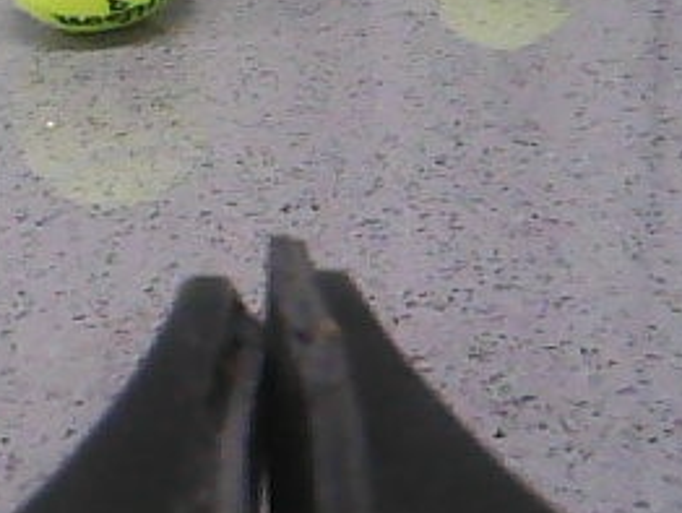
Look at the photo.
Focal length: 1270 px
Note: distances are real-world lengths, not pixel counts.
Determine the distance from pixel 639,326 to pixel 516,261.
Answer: It's about 3.3 cm.
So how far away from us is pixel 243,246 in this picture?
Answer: It's about 30.5 cm away.
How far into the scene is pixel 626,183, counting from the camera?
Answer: Maybe 31.5 cm.
